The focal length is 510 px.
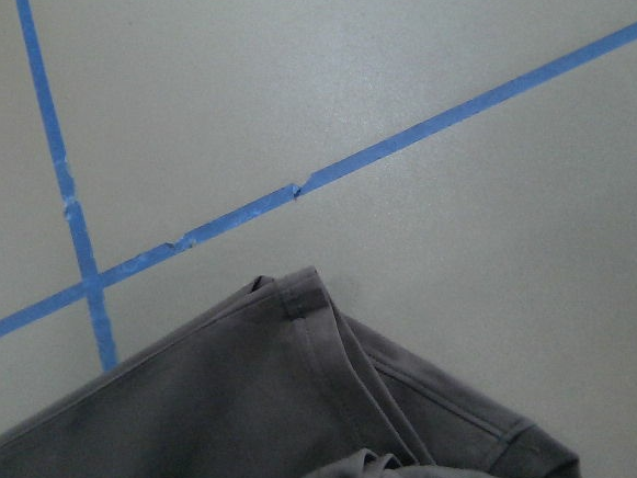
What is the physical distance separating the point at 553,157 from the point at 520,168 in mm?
18

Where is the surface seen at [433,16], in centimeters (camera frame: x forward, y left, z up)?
(32.5, -7.3, 14.1)

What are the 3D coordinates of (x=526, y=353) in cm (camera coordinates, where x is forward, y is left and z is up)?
(23.4, -9.6, -5.3)

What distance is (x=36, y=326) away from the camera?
0.281 meters

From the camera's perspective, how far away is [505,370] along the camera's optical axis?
232 millimetres

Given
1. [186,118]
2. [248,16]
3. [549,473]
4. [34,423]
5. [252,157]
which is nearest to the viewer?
[549,473]

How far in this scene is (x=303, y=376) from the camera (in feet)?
0.802

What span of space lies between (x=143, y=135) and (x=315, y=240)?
138 mm

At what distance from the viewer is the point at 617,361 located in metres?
0.227

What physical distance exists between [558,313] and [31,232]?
11.77 inches

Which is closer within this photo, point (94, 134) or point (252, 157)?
point (252, 157)

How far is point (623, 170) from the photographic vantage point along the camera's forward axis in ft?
0.861

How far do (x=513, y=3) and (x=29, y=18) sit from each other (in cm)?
35.3

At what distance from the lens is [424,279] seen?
0.840ft

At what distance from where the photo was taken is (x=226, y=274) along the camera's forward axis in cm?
27.5

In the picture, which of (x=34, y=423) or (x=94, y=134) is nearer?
(x=34, y=423)

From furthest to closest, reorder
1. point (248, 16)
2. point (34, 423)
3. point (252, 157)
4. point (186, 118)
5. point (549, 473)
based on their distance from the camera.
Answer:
point (248, 16), point (186, 118), point (252, 157), point (34, 423), point (549, 473)

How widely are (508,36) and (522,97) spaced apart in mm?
46

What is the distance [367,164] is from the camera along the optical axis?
0.288m

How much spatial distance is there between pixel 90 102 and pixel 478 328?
0.287 meters

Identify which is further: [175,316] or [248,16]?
[248,16]

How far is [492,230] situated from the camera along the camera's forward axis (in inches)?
10.28

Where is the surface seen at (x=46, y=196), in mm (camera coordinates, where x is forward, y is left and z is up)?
(317, 171, 26)
